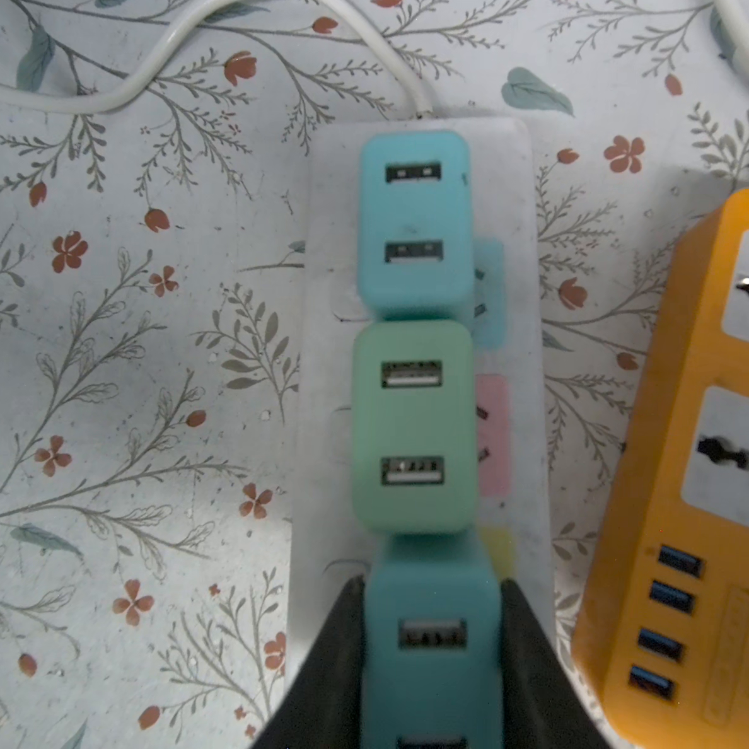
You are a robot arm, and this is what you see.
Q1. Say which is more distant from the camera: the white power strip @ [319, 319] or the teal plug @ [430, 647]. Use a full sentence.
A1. Out of the white power strip @ [319, 319] and the teal plug @ [430, 647], the one further from the camera is the white power strip.

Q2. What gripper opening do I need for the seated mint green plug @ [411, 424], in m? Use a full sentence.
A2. Width-wise, the seated mint green plug @ [411, 424] comes in at 0.025 m.

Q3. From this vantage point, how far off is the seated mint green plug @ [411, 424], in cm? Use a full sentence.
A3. Looking through the camera, the seated mint green plug @ [411, 424] is about 8.6 cm away.

